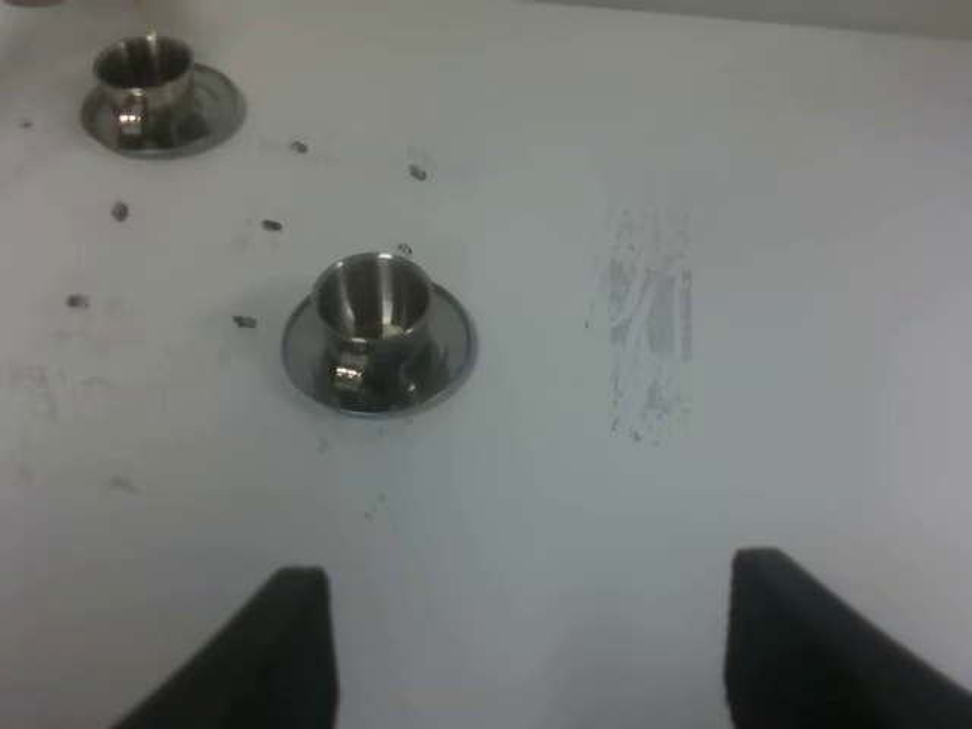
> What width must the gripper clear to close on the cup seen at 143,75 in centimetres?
5.5 centimetres
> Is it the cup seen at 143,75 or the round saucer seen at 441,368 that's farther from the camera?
the cup
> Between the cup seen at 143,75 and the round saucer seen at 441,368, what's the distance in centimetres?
29.0 centimetres
